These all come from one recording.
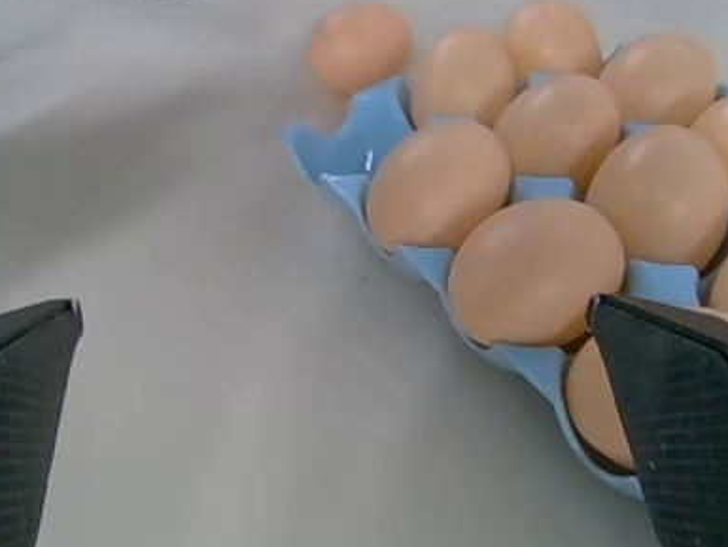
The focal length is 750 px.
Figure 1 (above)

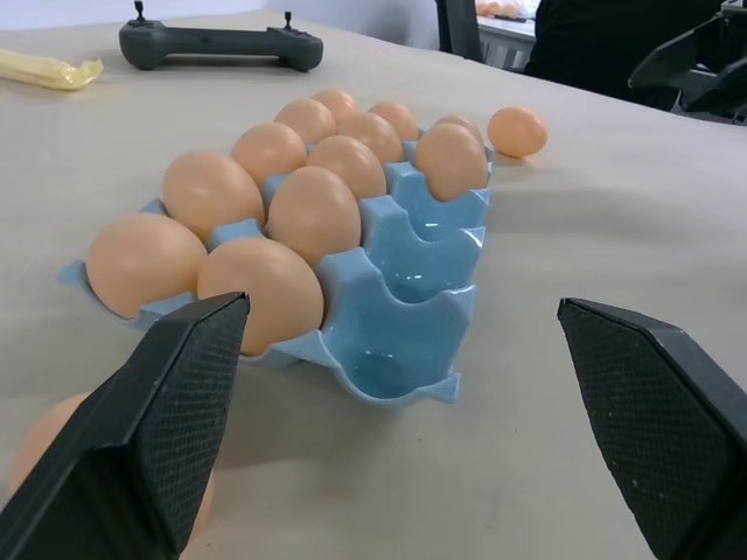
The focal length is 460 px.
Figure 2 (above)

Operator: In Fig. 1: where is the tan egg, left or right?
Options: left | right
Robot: right
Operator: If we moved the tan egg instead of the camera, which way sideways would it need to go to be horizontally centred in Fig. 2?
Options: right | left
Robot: right
